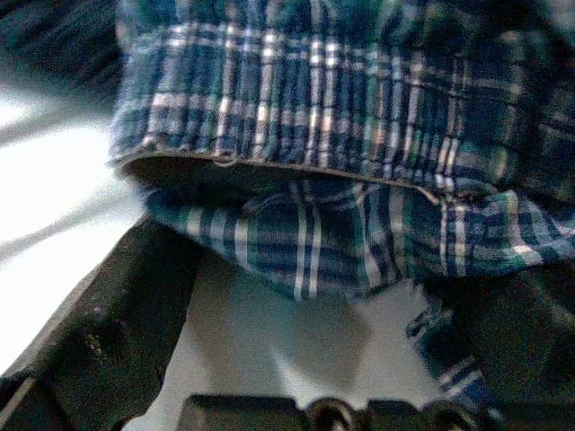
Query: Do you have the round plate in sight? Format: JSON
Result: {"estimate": false}
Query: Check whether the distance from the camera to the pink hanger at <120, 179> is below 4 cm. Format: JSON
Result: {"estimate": null}
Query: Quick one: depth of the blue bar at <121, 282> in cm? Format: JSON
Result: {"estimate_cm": null}
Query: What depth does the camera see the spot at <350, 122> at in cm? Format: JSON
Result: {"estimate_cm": 6.2}
